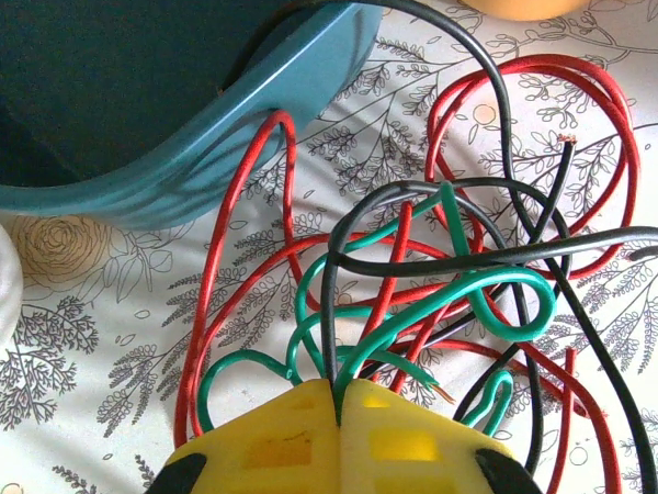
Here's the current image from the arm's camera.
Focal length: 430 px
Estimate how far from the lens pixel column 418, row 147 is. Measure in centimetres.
16.8 centimeters

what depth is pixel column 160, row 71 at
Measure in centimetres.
17.6 centimeters

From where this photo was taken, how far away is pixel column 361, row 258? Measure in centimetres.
15.7 centimeters

